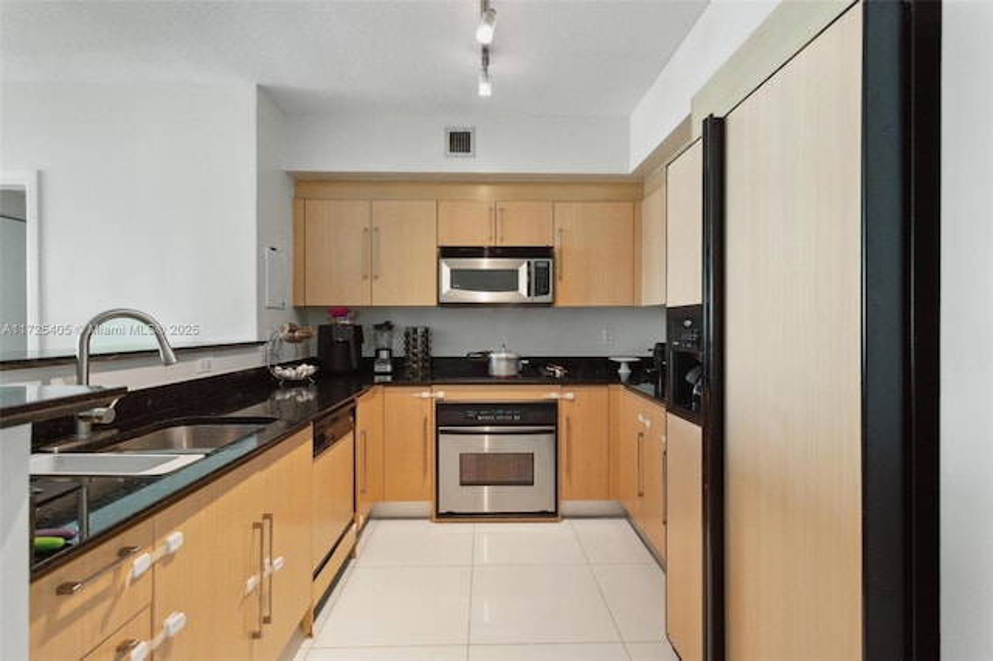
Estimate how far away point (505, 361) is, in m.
3.40
